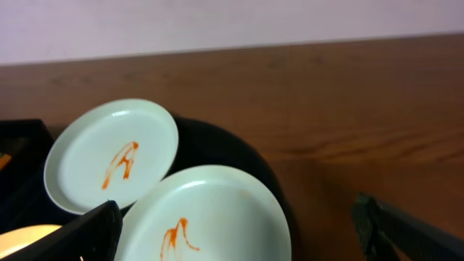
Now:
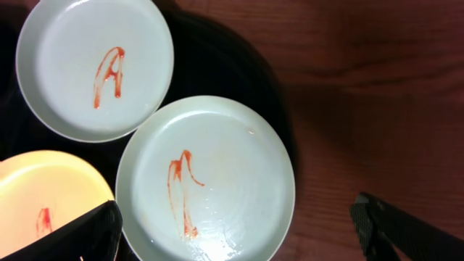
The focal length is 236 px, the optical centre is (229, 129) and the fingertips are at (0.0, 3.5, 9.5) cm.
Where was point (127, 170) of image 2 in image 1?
[123, 240]
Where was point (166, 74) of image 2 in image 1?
[170, 159]
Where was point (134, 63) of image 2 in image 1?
[145, 152]
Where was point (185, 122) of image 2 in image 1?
[184, 193]
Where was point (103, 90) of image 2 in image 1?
[114, 174]
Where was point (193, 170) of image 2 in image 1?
[189, 236]
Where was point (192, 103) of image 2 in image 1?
[192, 173]
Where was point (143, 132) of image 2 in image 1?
[143, 202]
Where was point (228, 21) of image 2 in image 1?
[222, 125]
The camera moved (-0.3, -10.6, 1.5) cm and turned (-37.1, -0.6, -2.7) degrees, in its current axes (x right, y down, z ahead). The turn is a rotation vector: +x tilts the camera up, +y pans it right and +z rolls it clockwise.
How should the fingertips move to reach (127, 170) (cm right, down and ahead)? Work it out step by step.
Same point in image 1: (123, 240)
Lens distortion: small
With the camera's turn undone = (123, 240) rotated by (37.1, 0.6, 2.7) degrees = (132, 74)
Shift in y = 74 − 170 = -96 px
Pixels from centre = 74 − 129 = -55 px
Depth = (focal length × move down − pixels from centre × move ahead) ÷ shift = (236 × (-10.6) − (-55) × 1.5) ÷ (-96) = (-2501.6 − (-82.5)) ÷ (-96) = -2419.1 ÷ (-96) = 25.2 cm
Right of the camera = (x − centre x) × depth ÷ focal length = (127 − 229) × 25.2 ÷ 236 = -10.9 cm
Down from the camera = (y − centre y) × depth ÷ focal length = (170 − 129) × 25.2 ÷ 236 = 4.4 cm
From the fingertips = (right, down, depth) − fingertips = (-10.9, 4.4, 25.2) − (0.0, 3.5, 9.5) = (-10.9, 0.9, 15.7) cm
If I closed now, would that point be between the fingertips? no
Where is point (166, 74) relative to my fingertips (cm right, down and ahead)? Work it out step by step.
Same point in image 1: (170, 159)
Lens distortion: small
With the camera's turn undone = (170, 159) rotated by (37.1, 0.6, 2.7) degrees = (167, -10)
Shift in y = -10 − 74 = -84 px
Pixels from centre = -10 − 129 = -139 px
Depth = (focal length × move down − pixels from centre × move ahead) ÷ shift = (236 × (-10.6) − (-139) × 1.5) ÷ (-84) = (-2501.6 − (-208.5)) ÷ (-84) = -2293.1 ÷ (-84) = 27.3 cm
Right of the camera = (x − centre x) × depth ÷ focal length = (166 − 229) × 27.3 ÷ 236 = -7.3 cm
Down from the camera = (y − centre y) × depth ÷ focal length = (74 − 129) × 27.3 ÷ 236 = -6.4 cm
From the fingertips = (right, down, depth) − fingertips = (-7.3, -6.4, 27.3) − (0.0, 3.5, 9.5) = (-7.3, -9.9, 17.8) cm
If I closed now, would that point be between the fingertips? no
